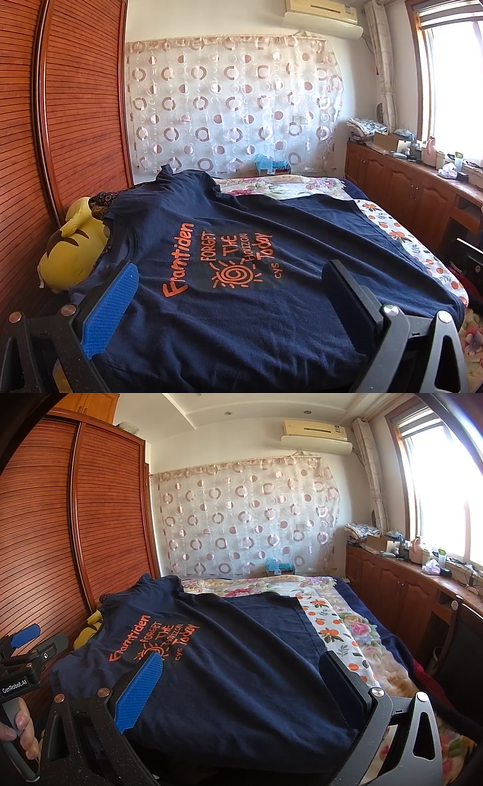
The distance from the camera to the navy T-shirt seen at (234, 321) is 0.241 m.
The distance from the camera to the point at (76, 96) is 0.687 m.
The distance from the camera to the yellow plush toy seen at (69, 252) is 0.472 m.
